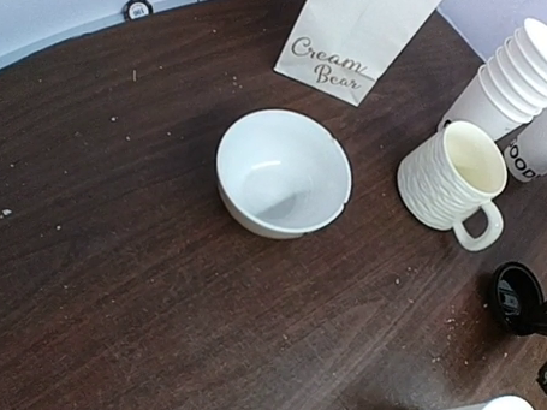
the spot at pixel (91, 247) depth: 32.6 cm
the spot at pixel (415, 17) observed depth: 35.1 cm
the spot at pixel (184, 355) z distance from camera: 30.9 cm
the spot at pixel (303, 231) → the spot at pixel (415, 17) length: 23.7 cm
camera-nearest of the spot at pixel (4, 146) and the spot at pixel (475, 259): The spot at pixel (4, 146)
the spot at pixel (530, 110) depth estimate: 37.9 cm
